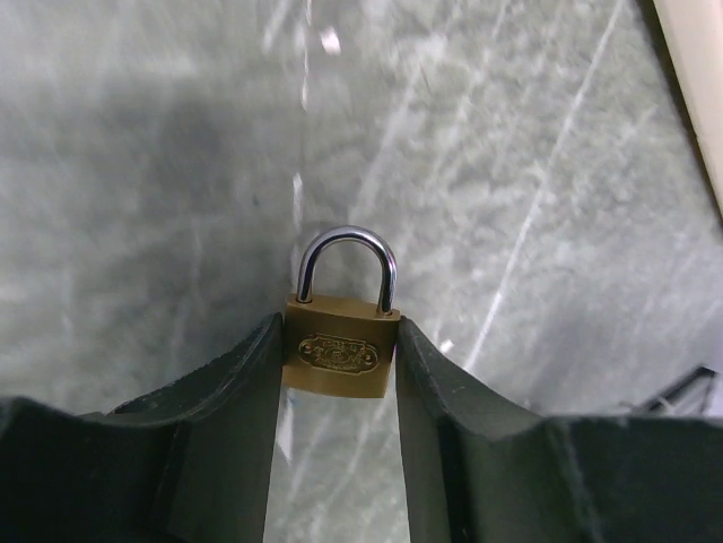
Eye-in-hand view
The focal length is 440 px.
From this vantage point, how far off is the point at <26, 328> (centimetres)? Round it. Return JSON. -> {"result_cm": 11}
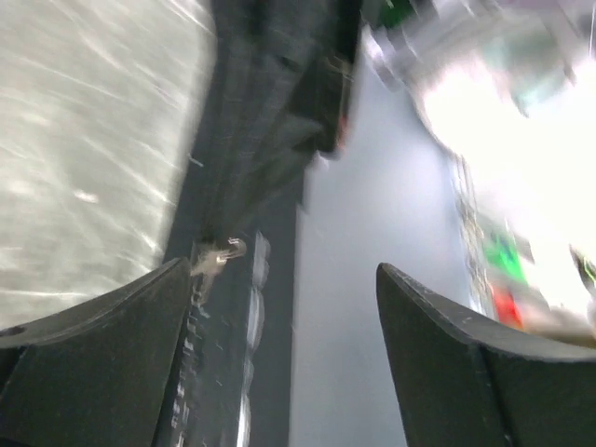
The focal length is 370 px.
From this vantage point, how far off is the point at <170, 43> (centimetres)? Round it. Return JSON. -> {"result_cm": 43}
